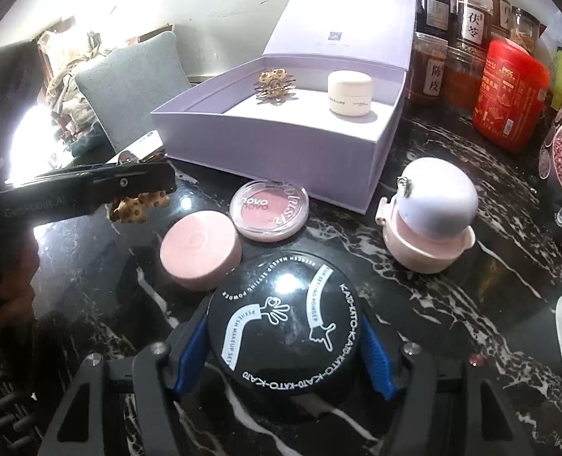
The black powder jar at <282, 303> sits 3.9 in from the camera.
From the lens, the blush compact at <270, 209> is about 6.5 in away.
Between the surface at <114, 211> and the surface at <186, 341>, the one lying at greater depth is the surface at <114, 211>.
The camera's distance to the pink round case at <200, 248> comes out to 5.3 in.
